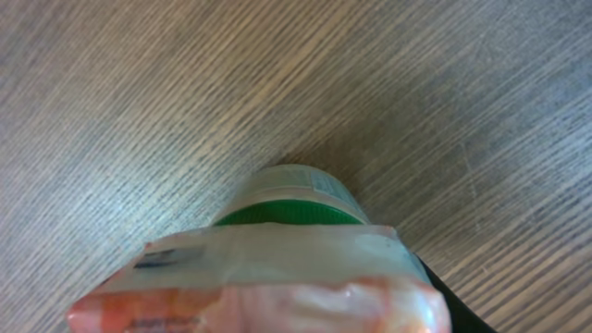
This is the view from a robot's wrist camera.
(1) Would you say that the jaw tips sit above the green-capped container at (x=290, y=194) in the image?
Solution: no
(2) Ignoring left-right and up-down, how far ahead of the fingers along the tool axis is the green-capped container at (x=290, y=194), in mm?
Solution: about 15 millimetres
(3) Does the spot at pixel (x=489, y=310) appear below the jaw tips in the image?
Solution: yes
